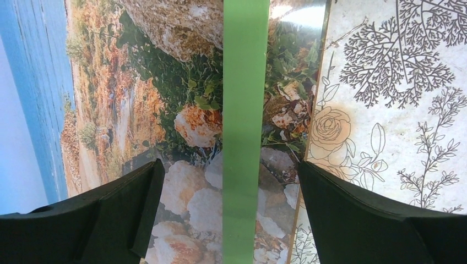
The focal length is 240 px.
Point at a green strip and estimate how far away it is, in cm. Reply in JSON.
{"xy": [245, 12], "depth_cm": 10.9}
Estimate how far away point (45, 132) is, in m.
0.177
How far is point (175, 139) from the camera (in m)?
0.163
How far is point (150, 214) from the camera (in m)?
0.126
